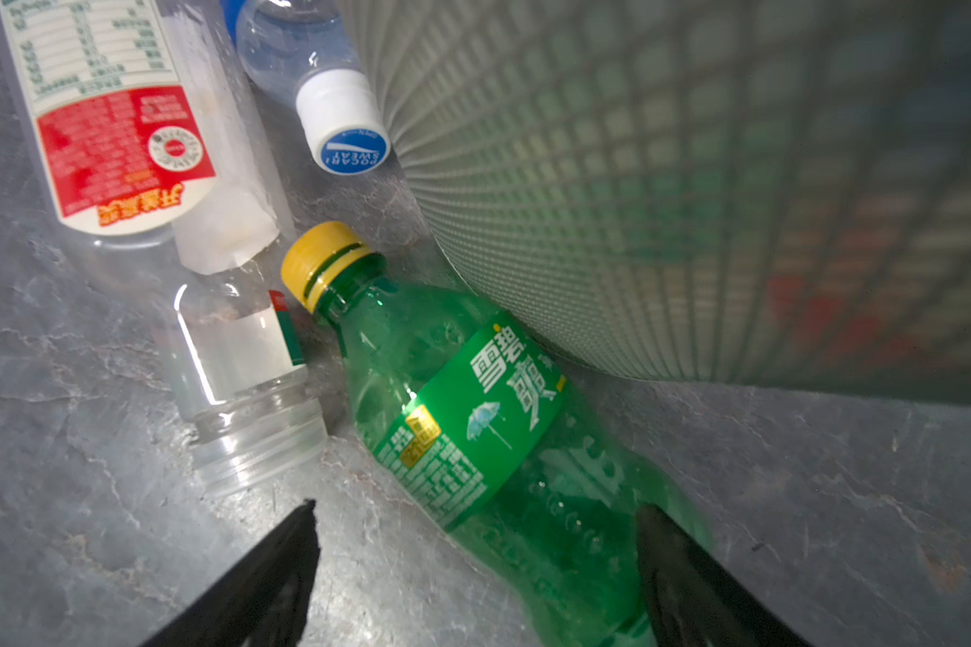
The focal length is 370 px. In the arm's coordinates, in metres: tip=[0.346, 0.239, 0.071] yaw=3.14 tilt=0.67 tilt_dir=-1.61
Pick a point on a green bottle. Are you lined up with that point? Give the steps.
Green bottle: at (481, 428)
Going straight down, the gripper lands at: (480, 483)
Offset right in the image ≈ -0.003 m
Offset up in the image ≈ 0.025 m
Image right, in the arm's axes = (cos(yaw), sin(yaw)) = (cos(3.14), sin(3.14)) = (-1.000, 0.002)
Image up, in the arm's axes = (-sin(yaw), cos(yaw)) = (-0.002, -1.000)
Move = offset right * image right + offset up * image up = -0.003 * (-1.000, 0.002) + 0.025 * (-0.002, -1.000) = (0.003, -0.025) m
Target = tip + move = (0.346, 0.239) + (0.003, -0.025) = (0.349, 0.214) m
Length of the move = sqrt(0.003^2 + (-0.025)^2) = 0.025 m
Lined up (within 0.02 m)? 0.025 >= 0.02, so no
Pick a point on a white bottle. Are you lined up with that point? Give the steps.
White bottle: at (299, 58)
Going straight down, the gripper lands at: (480, 483)
Offset right in the image ≈ -0.068 m
Offset up in the image ≈ 0.143 m
Image right, in the arm's axes = (cos(yaw), sin(yaw)) = (cos(3.14), sin(3.14)) = (-1.000, 0.002)
Image up, in the arm's axes = (-sin(yaw), cos(yaw)) = (-0.002, -1.000)
Move = offset right * image right + offset up * image up = -0.068 * (-1.000, 0.002) + 0.143 * (-0.002, -1.000) = (0.068, -0.143) m
Target = tip + move = (0.346, 0.239) + (0.068, -0.143) = (0.414, 0.096) m
Length of the move = sqrt(0.068^2 + (-0.143)^2) = 0.158 m
Lined up (within 0.02 m)? 0.158 >= 0.02, so no
